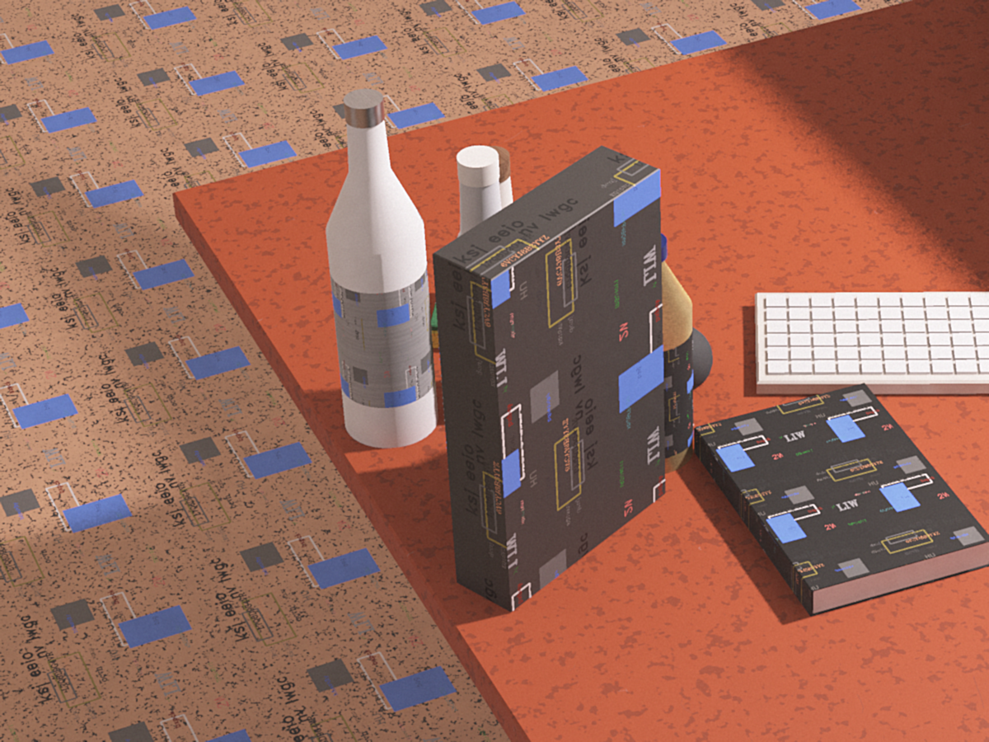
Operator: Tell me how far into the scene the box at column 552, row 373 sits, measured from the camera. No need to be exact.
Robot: Estimated at 7 ft.
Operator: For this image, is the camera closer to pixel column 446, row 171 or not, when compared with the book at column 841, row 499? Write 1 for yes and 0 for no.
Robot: 0
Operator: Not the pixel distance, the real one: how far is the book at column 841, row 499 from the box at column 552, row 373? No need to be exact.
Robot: My estimate is 1 ft.
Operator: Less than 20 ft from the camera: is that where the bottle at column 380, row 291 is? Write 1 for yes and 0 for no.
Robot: 1
